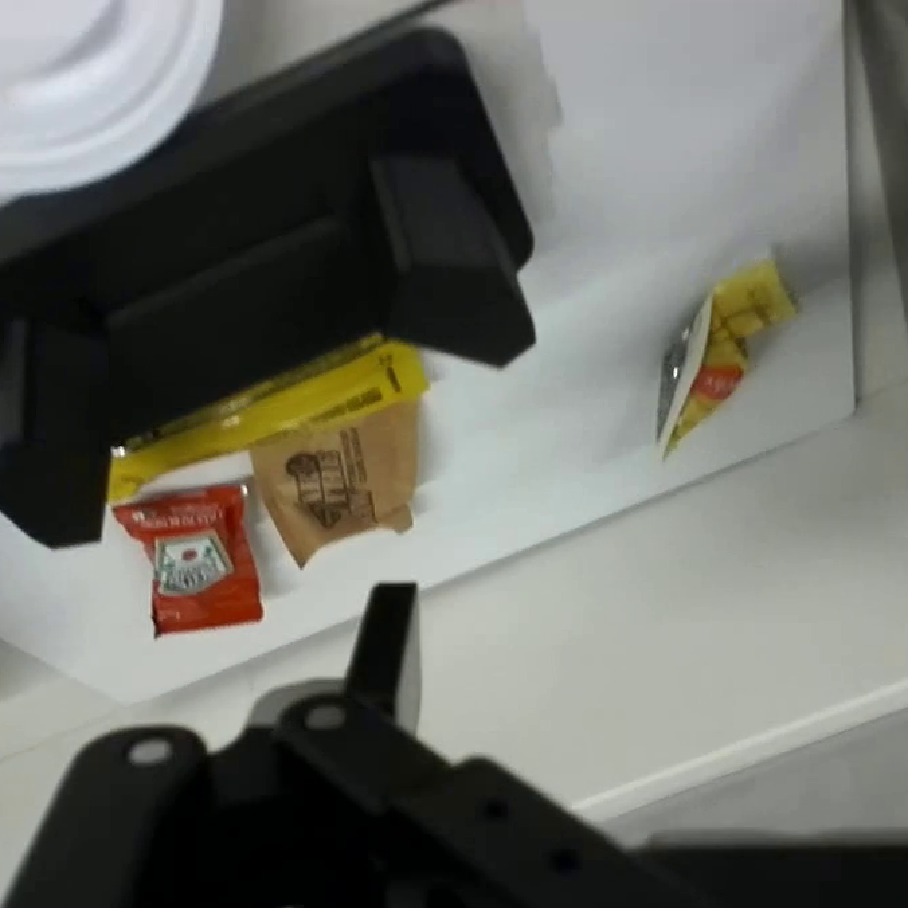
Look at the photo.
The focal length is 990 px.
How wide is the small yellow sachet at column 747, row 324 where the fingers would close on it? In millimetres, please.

22 millimetres

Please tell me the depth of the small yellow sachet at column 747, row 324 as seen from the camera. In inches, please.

11.0 inches

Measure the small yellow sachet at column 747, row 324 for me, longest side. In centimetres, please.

5.7 centimetres

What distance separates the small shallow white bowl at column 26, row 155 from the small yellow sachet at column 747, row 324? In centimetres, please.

18.5 centimetres

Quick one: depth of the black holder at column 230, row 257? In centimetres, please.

21.9 centimetres

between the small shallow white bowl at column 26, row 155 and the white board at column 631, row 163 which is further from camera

the white board

